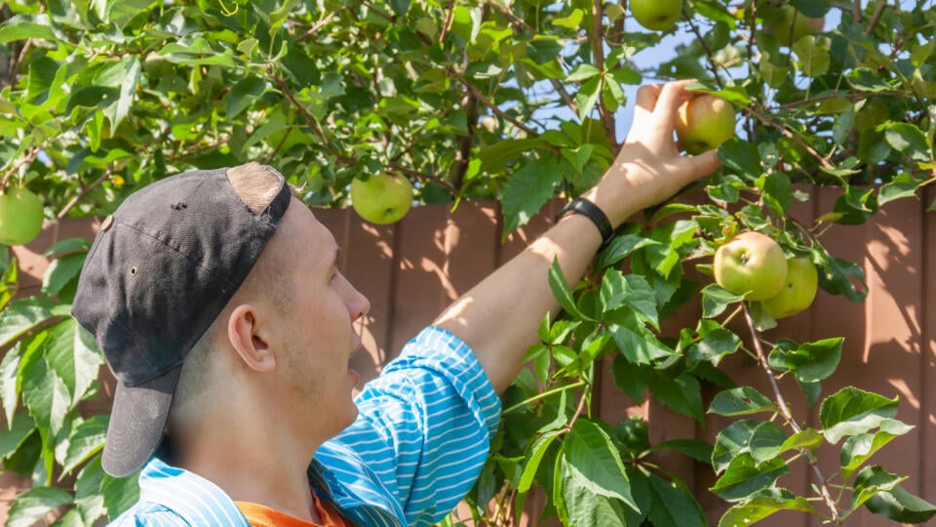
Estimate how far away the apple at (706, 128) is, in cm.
184.9
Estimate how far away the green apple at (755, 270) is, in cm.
166.6
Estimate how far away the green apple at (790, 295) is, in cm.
171.9
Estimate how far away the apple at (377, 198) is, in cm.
201.4
